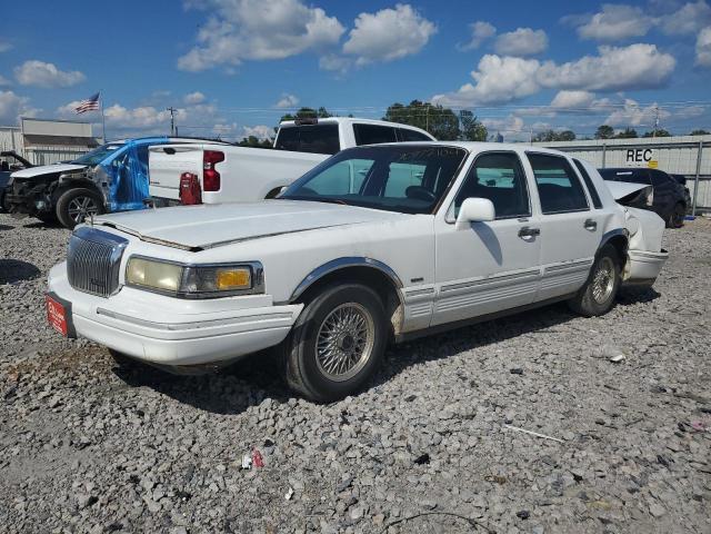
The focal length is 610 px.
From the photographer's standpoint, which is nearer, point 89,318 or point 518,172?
point 89,318

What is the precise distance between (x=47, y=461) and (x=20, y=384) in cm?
110

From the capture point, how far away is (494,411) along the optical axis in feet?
12.4

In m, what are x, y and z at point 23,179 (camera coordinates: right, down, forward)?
(-6.48, -1.70, 11.97)

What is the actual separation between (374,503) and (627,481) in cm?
127

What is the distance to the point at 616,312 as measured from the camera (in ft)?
21.3

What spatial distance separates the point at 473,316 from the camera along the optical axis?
4633mm

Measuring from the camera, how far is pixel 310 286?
3607 millimetres

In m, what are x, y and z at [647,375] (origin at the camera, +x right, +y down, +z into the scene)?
(2.16, 0.80, 4.53)

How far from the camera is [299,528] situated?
263 centimetres

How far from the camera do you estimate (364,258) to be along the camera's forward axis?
12.4 feet

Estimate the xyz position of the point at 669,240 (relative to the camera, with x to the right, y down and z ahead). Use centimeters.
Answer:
(675, -56, 1316)

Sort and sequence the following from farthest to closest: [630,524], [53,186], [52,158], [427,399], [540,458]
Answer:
1. [52,158]
2. [53,186]
3. [427,399]
4. [540,458]
5. [630,524]

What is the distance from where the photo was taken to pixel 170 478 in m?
2.98

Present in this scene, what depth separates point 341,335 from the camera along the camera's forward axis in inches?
150

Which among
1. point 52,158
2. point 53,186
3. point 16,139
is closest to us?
point 53,186

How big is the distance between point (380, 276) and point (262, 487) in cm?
157

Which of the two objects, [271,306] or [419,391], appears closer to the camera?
[271,306]

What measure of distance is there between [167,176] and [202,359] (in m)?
5.11

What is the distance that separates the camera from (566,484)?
2990 millimetres

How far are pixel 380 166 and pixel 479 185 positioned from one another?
0.80 m

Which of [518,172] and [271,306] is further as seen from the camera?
[518,172]

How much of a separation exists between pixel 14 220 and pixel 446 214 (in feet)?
42.4
